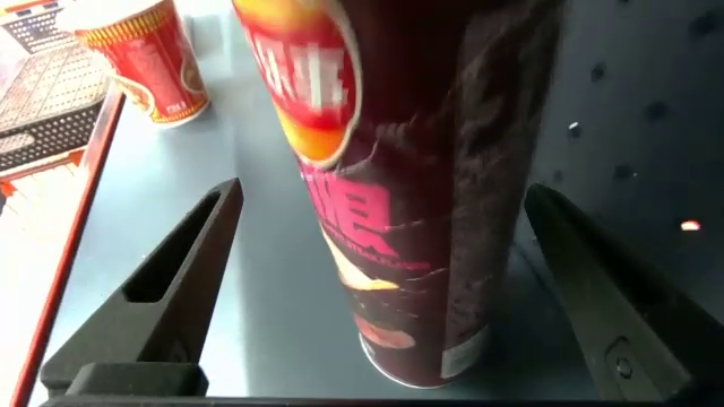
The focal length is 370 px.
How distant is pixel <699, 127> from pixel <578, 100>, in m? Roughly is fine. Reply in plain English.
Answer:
Between pixel <578, 100> and pixel <699, 127>, the distance is 0.04 m.
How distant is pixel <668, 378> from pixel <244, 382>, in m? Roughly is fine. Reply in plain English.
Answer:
Between pixel <244, 382> and pixel <668, 378>, the distance is 0.18 m.
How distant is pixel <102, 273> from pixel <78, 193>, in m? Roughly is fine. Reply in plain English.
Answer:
Between pixel <78, 193> and pixel <102, 273>, the distance is 0.10 m.
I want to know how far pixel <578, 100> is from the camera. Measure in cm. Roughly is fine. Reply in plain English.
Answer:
Pixel <578, 100> appears at a camera distance of 13 cm.
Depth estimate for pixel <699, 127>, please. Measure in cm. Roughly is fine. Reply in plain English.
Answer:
The depth of pixel <699, 127> is 10 cm.
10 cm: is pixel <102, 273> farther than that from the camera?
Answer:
Yes
